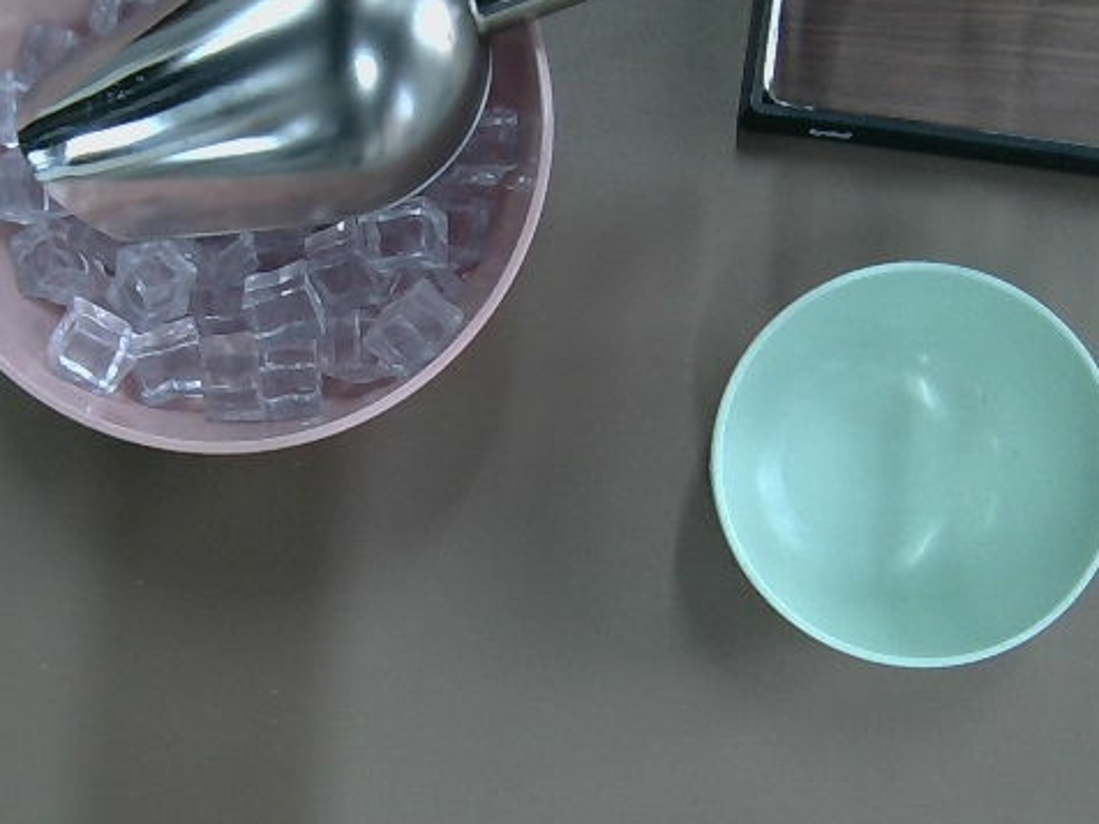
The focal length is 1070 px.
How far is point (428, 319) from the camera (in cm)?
35.0
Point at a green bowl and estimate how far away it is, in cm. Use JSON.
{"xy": [917, 465], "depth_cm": 40.4}
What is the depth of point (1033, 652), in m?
0.410
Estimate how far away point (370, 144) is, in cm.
32.3
